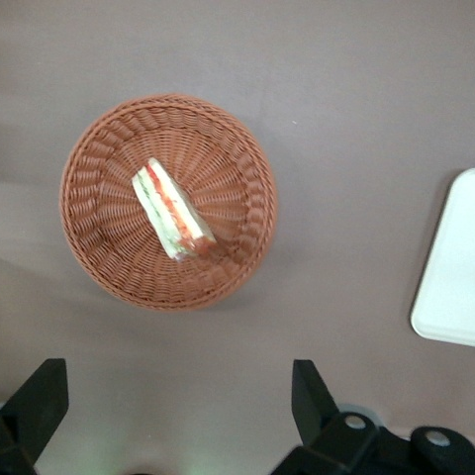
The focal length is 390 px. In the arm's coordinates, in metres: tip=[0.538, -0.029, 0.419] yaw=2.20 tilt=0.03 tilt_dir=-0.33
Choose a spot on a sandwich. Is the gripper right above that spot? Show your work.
Sandwich: at (172, 211)
Where the gripper would land: (206, 239)
Gap right in the picture ≈ -0.042 m
Gap up in the picture ≈ 0.033 m
Picture right, in the arm's axes = (cos(yaw), sin(yaw)) = (cos(2.20), sin(2.20)) = (-0.589, 0.808)
Picture up, in the arm's axes = (-sin(yaw), cos(yaw)) = (-0.808, -0.589)
Move = gap right × picture right + gap up × picture up = -0.042 × (-0.589, 0.808) + 0.033 × (-0.808, -0.589) = (-0.002, -0.053) m
Target = tip + move = (0.538, -0.029) + (-0.002, -0.053) = (0.536, -0.082) m
Length of the move = √((-0.002)² + (-0.053)²) = 0.053 m
Lined up (within 0.02 m)? 0.053 ≥ 0.02, so no
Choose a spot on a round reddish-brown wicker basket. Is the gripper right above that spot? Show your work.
Round reddish-brown wicker basket: at (100, 198)
Where the gripper would land: (206, 239)
Gap right in the picture ≈ -0.157 m
Gap up in the picture ≈ 0.045 m
Picture right, in the arm's axes = (cos(yaw), sin(yaw)) = (cos(2.20), sin(2.20)) = (-0.589, 0.808)
Picture up, in the arm's axes = (-sin(yaw), cos(yaw)) = (-0.808, -0.589)
Move = gap right × picture right + gap up × picture up = -0.157 × (-0.589, 0.808) + 0.045 × (-0.808, -0.589) = (0.056, -0.153) m
Target = tip + move = (0.538, -0.029) + (0.056, -0.153) = (0.594, -0.182) m
Length of the move = √(0.056² + (-0.153)²) = 0.163 m
Lined up (within 0.02 m)? 0.163 ≥ 0.02, so no
